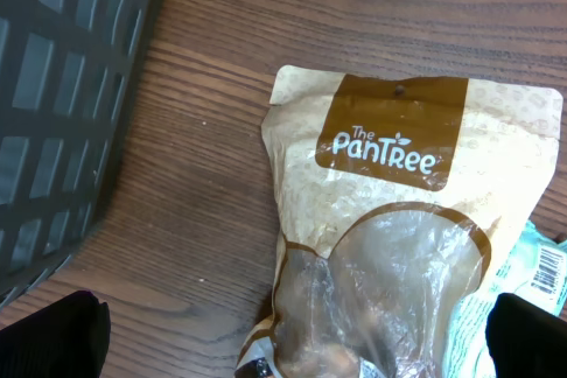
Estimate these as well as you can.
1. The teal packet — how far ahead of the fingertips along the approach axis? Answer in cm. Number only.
9.9
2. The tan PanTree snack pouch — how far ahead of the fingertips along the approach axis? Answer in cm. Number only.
10.9
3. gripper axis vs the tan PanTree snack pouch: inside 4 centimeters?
no
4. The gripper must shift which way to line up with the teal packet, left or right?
right
